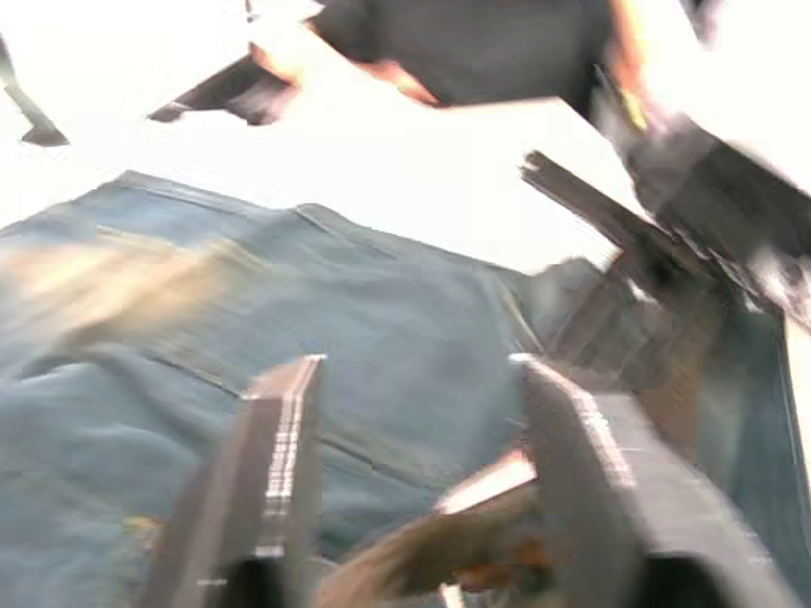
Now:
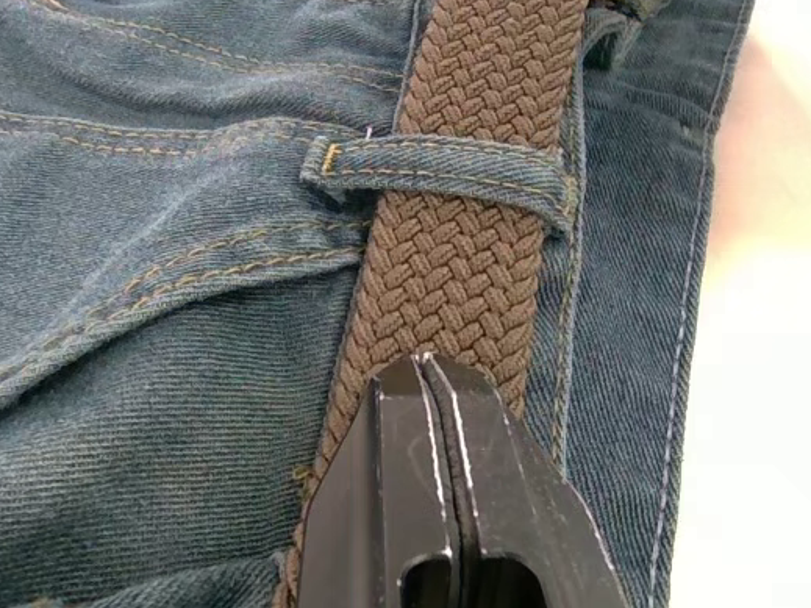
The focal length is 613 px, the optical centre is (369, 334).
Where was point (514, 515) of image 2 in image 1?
on the gripper
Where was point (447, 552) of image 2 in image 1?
moved
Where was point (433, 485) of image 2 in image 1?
moved
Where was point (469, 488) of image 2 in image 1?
moved
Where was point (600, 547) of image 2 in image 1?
on the gripper
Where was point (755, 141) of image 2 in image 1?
out of view
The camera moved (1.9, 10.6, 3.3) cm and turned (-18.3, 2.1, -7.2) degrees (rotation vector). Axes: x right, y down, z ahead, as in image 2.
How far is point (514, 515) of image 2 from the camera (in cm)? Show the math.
In image 1: it moves with the camera, so can't triangulate
Estimated depth ≈ 6.0 cm
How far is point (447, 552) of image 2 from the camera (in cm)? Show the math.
In image 1: it moved, so can't triangulate
Estimated depth ≈ 5.7 cm
